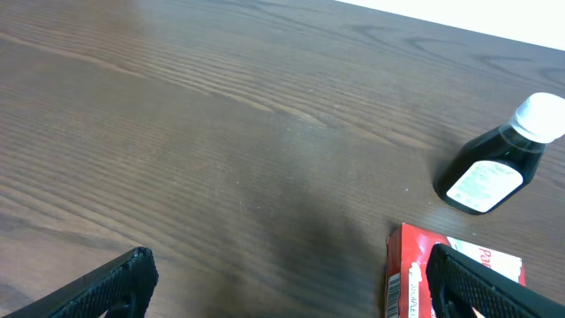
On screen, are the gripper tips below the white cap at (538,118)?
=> yes
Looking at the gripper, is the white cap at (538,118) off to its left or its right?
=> right
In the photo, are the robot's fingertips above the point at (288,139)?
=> no
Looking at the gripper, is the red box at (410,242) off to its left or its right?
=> right
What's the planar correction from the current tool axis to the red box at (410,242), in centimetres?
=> right by 9.2 cm, then down by 7.2 cm
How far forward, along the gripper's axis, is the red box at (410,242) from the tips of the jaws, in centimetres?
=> 8.7 cm
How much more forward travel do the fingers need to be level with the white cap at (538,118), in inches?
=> 4.3 in
